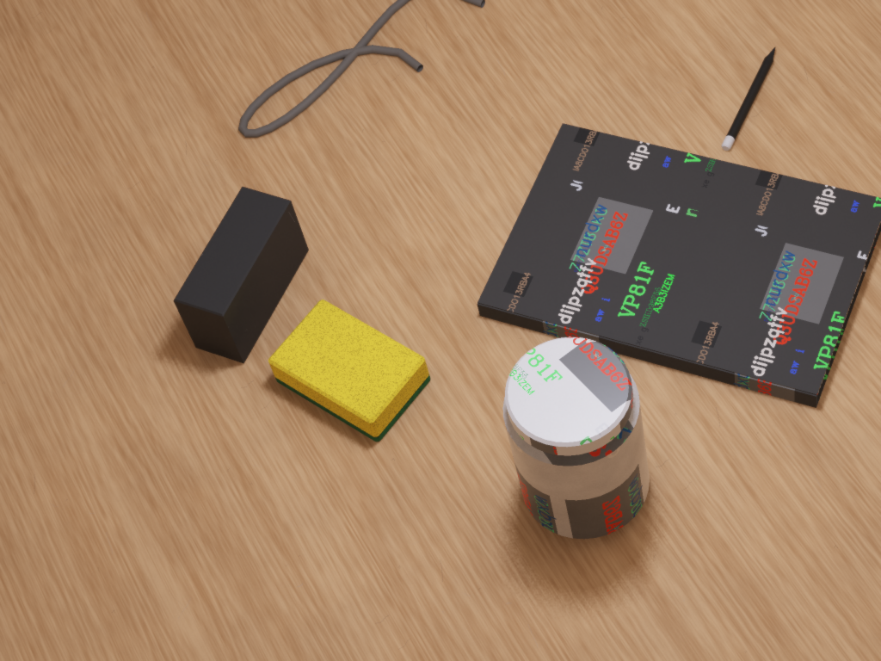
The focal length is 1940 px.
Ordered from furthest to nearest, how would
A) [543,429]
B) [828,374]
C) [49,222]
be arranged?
[49,222] → [828,374] → [543,429]

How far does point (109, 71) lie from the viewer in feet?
5.130

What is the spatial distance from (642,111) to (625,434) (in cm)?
35.6

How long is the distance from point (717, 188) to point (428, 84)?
10.00 inches

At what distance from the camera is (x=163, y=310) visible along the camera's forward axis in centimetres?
142.6

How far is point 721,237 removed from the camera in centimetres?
136.6

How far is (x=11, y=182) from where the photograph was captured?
1.515 metres

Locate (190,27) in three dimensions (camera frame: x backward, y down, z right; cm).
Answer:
(-157.6, -24.6, -20.3)

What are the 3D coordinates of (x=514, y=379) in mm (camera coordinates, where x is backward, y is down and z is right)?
(-1200, 31, 46)

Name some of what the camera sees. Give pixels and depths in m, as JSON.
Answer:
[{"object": "pen", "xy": [748, 101], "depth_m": 1.439}, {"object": "sponge", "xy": [349, 370], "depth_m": 1.338}]

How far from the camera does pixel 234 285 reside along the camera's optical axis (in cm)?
134.8

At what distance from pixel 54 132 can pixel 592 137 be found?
431mm

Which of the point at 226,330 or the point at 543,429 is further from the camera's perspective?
the point at 226,330

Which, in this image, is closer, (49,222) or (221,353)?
(221,353)

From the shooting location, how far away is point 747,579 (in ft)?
4.069

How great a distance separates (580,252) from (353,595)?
0.296 metres

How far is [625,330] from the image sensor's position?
133.7 cm

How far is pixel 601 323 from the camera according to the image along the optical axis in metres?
1.343
